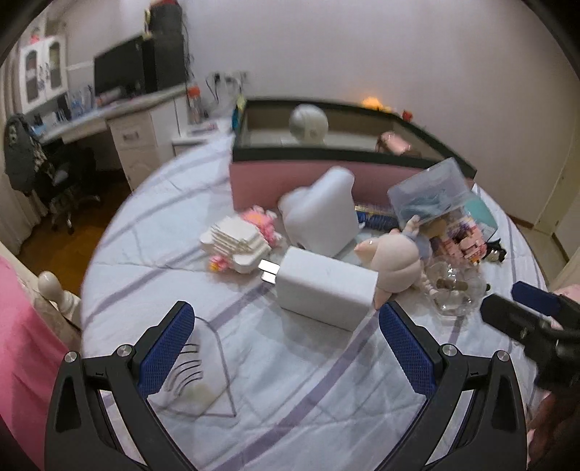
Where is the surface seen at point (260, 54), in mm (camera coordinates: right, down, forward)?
(-147, -1102, 994)

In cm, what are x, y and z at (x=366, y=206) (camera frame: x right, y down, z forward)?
(7.3, -2.8, 19.0)

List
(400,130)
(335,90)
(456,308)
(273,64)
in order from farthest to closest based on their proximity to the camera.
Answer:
(335,90) > (273,64) > (400,130) > (456,308)

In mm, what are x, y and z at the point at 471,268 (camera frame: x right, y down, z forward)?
(160, 26, 141)

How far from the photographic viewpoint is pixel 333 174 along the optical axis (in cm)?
14.5

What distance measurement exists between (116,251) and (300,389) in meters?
0.173

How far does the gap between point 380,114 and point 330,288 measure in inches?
15.51

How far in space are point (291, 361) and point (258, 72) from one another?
1.463 metres

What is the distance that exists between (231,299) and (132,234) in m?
0.115

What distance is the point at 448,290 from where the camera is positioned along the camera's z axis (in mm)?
129

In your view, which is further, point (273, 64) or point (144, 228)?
point (273, 64)

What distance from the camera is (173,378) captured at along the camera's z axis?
0.091m

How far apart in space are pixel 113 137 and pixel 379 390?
1379mm

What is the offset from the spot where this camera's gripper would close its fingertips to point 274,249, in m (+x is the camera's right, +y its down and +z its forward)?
(-0.008, -0.027, 0.033)

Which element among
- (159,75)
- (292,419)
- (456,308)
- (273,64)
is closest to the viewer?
(292,419)

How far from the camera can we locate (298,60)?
1.014 m

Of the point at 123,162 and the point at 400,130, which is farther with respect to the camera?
the point at 123,162

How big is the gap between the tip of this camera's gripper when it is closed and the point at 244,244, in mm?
41

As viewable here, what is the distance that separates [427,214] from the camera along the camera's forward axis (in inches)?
5.18

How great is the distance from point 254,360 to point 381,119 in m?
0.434

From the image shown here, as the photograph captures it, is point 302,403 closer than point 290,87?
Yes

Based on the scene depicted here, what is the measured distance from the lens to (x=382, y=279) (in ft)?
0.418

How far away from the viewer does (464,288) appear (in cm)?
12.9

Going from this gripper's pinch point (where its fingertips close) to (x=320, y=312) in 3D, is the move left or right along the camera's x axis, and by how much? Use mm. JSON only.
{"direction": "right", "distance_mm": 19}

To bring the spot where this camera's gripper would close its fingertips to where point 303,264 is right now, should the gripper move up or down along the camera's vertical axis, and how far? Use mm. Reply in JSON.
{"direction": "up", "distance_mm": 22}

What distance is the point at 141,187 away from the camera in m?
0.222

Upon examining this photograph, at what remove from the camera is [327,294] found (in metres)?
0.102
